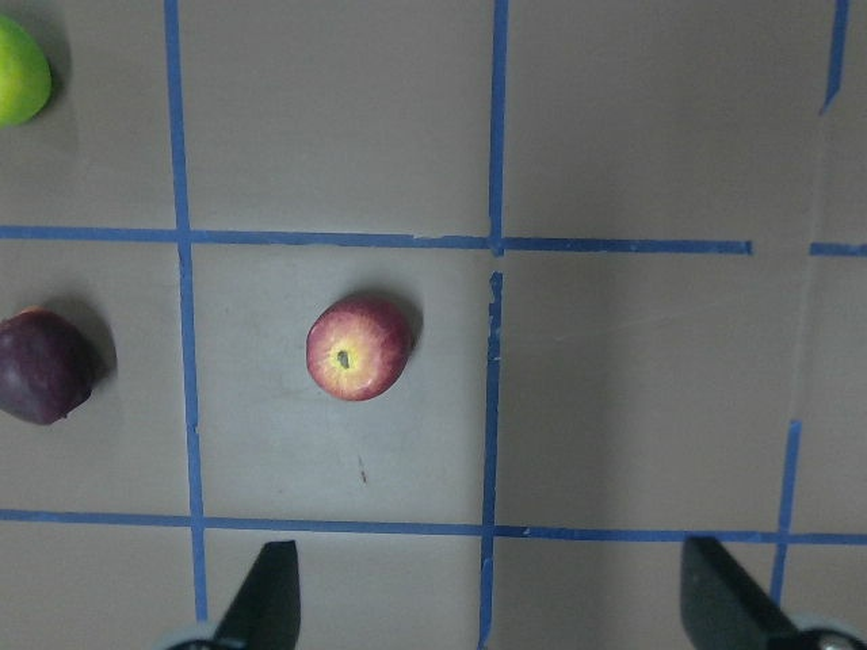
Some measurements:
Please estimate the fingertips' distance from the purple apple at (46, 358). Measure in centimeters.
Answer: 40.8 centimeters away.
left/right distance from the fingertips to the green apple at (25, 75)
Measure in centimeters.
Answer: I'd say 28.8 centimeters left.
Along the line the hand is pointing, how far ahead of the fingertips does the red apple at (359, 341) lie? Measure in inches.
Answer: Approximately 10.7 inches.
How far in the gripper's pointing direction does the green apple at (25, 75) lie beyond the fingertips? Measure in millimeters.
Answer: That'd be 276 millimeters.
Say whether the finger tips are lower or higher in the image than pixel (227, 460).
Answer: In the image, the finger tips appear lower than pixel (227, 460).
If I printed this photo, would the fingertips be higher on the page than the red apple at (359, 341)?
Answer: No.
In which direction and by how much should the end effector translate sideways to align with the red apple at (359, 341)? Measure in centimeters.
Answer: Roughly 6.8 centimeters left for the red apple at (359, 341).
